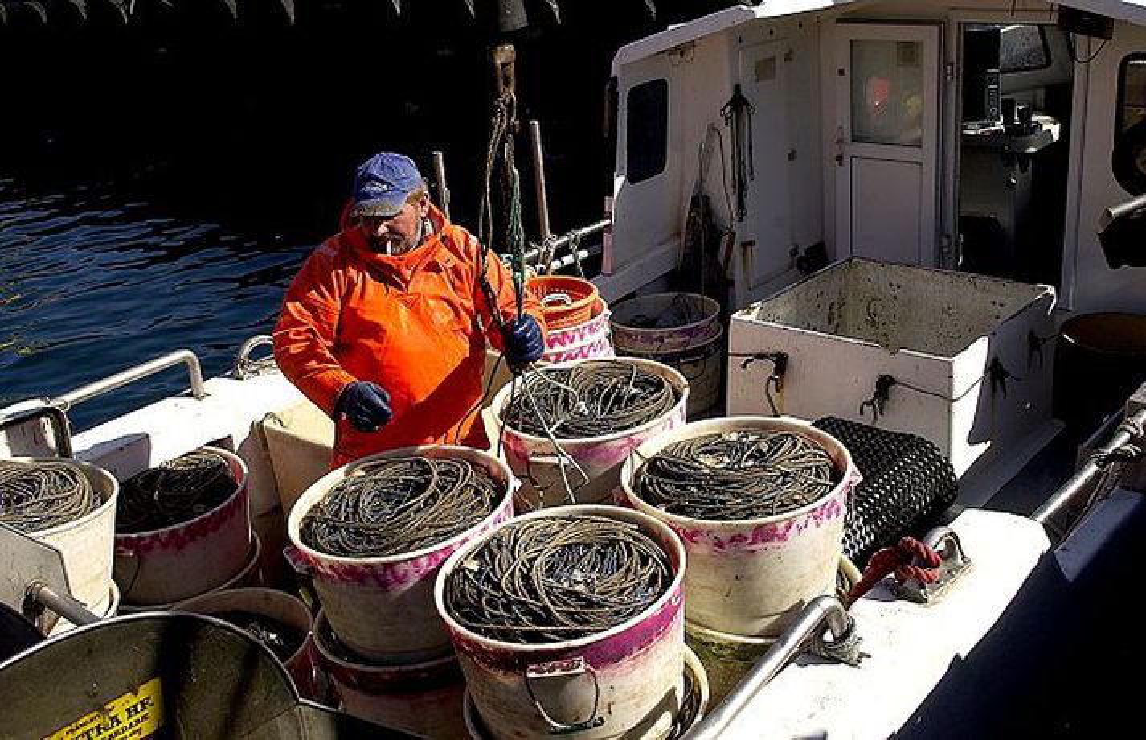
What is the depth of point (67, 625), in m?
4.895
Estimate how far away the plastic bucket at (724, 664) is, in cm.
403.1
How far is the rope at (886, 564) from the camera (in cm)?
403.5
